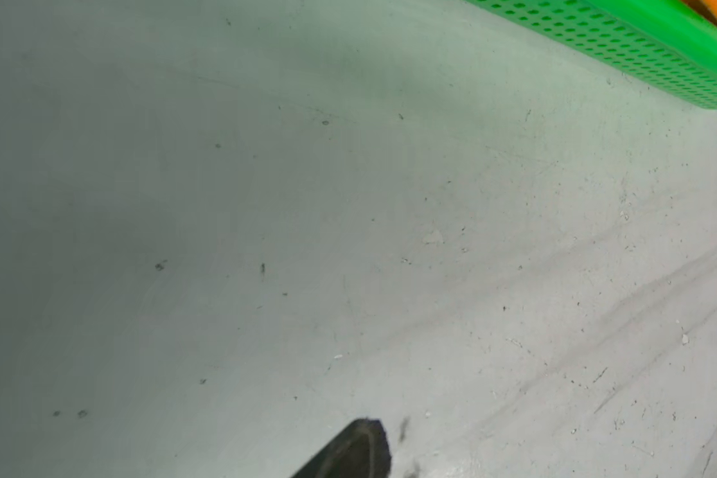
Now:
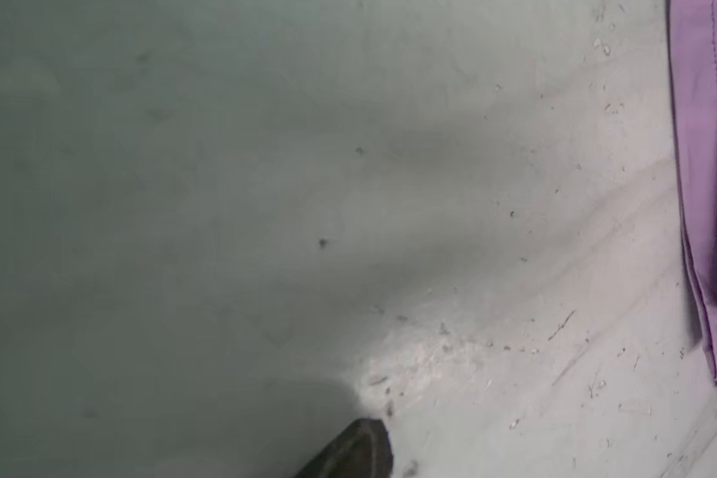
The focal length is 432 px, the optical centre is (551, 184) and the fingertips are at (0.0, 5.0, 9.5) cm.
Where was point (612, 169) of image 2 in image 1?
[628, 284]
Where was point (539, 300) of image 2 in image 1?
[589, 356]
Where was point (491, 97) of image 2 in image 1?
[548, 251]
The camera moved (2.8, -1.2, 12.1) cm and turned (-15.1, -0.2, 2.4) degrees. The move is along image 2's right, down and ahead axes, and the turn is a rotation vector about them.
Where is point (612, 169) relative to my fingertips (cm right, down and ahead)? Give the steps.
Match in image 1: (628, 284)
Lens distortion: small, but non-square pixels can throw off triangulation
Depth by eye ≈ 15.4 cm
Right of the camera = (x - centre x) * depth / focal length = (612 - 551) * 15.4 / 432 = 2.2 cm
Down from the camera = (y - centre y) * depth / focal length = (169 - 184) * 15.4 / 432 = -0.5 cm
From the fingertips = (right, down, depth) - fingertips = (2.2, -0.5, 15.4) - (0.0, 5.0, 9.5) = (2.2, -5.5, 5.9) cm
Would closing now pinch that exact spot? no
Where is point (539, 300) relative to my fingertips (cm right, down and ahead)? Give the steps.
Match in image 1: (589, 356)
Lens distortion: small, but non-square pixels can throw off triangulation
Depth by eye ≈ 13.6 cm
Right of the camera ≈ -0.4 cm
Down from the camera ≈ 3.4 cm
From the fingertips = (right, down, depth) - fingertips = (-0.4, 3.4, 13.6) - (0.0, 5.0, 9.5) = (-0.4, -1.6, 4.1) cm
Would closing now pinch that exact spot? no
